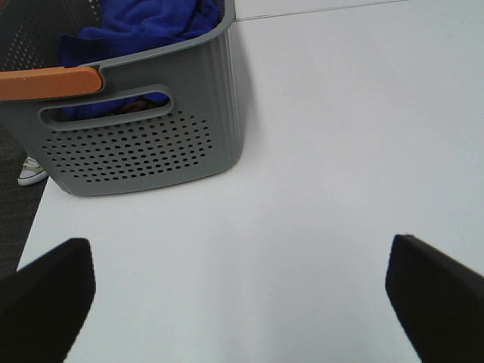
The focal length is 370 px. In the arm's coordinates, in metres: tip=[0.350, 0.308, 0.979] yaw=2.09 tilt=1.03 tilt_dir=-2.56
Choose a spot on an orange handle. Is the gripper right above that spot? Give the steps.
Orange handle: pixel (49, 81)
Going straight down, the gripper lands: below the image
Gap right in the image ~ -0.160 m
Gap up in the image ~ 0.191 m
Image right, in the arm's axes = (cos(yaw), sin(yaw)) = (cos(2.09), sin(2.09)) = (-0.496, 0.868)
Image up, in the arm's axes = (-sin(yaw), cos(yaw)) = (-0.868, -0.496)
Move = gap right * image right + gap up * image up = -0.160 * (-0.496, 0.868) + 0.191 * (-0.868, -0.496) = (-0.086, -0.234) m
New position = tip + move = (0.350, 0.308) + (-0.086, -0.234) = (0.264, 0.074) m
Distance to move = sqrt((-0.086)**2 + (-0.234)**2) = 0.249 m
Lined up (within 0.02 m)? 0.249 >= 0.02, so no
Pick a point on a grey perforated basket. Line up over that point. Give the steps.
Grey perforated basket: pixel (151, 144)
Going straight down, the gripper lands: below the image
Gap right in the image ~ -0.106 m
Gap up in the image ~ 0.207 m
Image right, in the arm's axes = (cos(yaw), sin(yaw)) = (cos(2.09), sin(2.09)) = (-0.496, 0.868)
Image up, in the arm's axes = (-sin(yaw), cos(yaw)) = (-0.868, -0.496)
Move = gap right * image right + gap up * image up = -0.106 * (-0.496, 0.868) + 0.207 * (-0.868, -0.496) = (-0.127, -0.195) m
New position = tip + move = (0.350, 0.308) + (-0.127, -0.195) = (0.223, 0.113) m
Distance to move = sqrt((-0.127)**2 + (-0.195)**2) = 0.233 m
Already lined up (within 0.02 m)? 0.233 >= 0.02, so no
